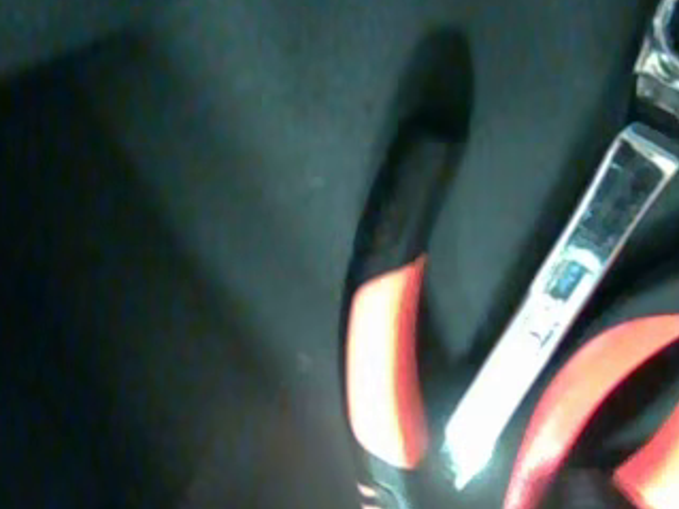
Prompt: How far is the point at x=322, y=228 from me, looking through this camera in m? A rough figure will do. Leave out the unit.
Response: 0.14

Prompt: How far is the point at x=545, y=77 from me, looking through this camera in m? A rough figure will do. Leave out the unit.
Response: 0.12

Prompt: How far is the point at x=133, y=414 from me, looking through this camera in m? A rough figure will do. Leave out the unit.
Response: 0.15

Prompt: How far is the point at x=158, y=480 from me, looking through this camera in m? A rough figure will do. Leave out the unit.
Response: 0.16

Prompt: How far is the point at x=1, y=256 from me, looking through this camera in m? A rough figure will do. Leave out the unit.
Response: 0.15

